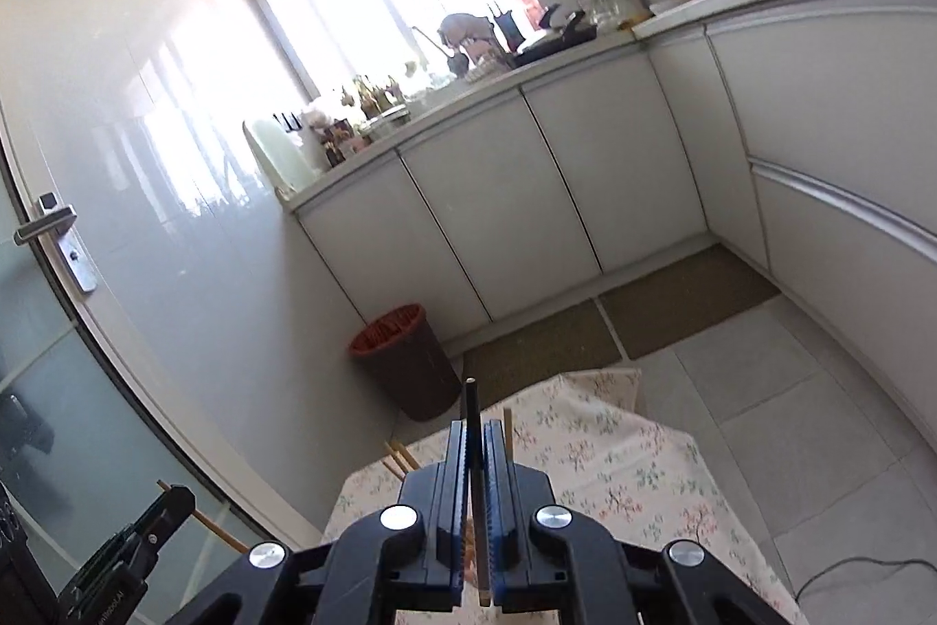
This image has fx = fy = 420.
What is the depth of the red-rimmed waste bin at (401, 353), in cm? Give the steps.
True size ≈ 21.8 cm
Opposite edges: (383, 389), (437, 339)
Apparent size = √((437 − 383)² + (389 − 339)²) = 74 px
Depth = focal length × true size ÷ apparent size = 420 × 21.8 ÷ 74 = 123.7 cm
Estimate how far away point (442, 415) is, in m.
1.273
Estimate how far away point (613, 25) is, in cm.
110.2
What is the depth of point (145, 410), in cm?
45.9
